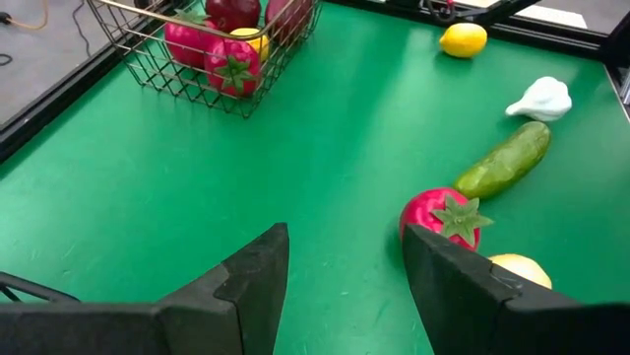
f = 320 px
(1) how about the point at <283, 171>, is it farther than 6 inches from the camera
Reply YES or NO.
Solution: YES
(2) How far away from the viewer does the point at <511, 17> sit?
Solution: 58.1 centimetres
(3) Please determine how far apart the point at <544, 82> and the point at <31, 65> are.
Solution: 233.9 centimetres
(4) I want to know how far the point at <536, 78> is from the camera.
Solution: 50.2 centimetres
